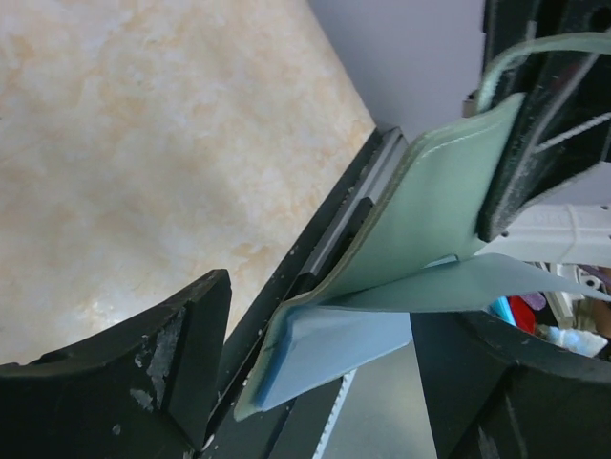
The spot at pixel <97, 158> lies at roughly 33 cm from the camera.
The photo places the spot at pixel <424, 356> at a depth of 12 cm.
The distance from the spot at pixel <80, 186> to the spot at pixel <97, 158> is 3 cm.
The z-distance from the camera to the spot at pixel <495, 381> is 7 cm.
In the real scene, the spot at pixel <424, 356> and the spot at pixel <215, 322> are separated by 7 cm, point to point.
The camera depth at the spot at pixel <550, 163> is 17 cm.
